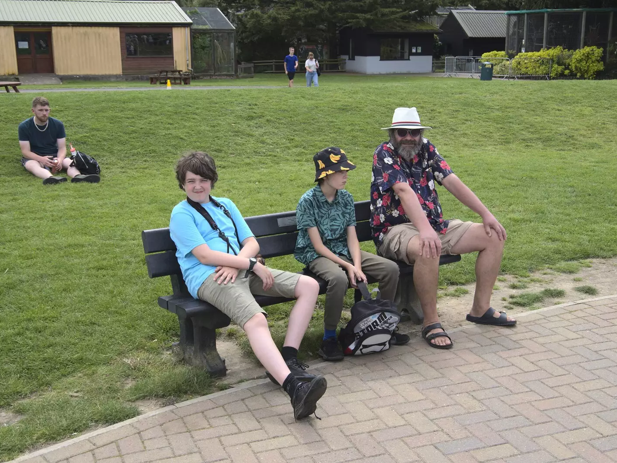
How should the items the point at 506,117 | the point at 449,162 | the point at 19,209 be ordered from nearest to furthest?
1. the point at 19,209
2. the point at 449,162
3. the point at 506,117

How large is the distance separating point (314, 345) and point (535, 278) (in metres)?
2.50

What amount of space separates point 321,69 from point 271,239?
4174cm

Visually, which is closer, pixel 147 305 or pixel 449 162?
pixel 147 305

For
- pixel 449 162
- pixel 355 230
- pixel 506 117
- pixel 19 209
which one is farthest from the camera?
pixel 506 117

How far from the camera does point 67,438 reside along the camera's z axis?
141 inches

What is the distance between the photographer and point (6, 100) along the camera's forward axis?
13552 mm

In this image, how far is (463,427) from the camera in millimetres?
3641

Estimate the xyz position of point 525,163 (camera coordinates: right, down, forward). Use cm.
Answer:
(361, -113, 1130)

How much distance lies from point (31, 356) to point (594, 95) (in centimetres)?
1568

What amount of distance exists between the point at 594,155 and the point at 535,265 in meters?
6.75

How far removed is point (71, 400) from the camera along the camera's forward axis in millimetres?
3940

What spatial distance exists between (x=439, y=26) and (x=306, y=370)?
51.5m

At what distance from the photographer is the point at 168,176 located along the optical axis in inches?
412

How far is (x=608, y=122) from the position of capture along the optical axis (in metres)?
14.7

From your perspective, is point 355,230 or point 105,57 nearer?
point 355,230

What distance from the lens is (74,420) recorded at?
12.2 ft

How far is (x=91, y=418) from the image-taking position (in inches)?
148

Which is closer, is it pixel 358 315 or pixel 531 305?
pixel 358 315

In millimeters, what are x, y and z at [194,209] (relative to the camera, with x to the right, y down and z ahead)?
(-733, -144, 4409)

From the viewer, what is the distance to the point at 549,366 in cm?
437

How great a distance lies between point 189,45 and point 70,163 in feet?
82.4

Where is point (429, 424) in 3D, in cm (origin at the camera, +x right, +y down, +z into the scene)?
(65, 104, 367)
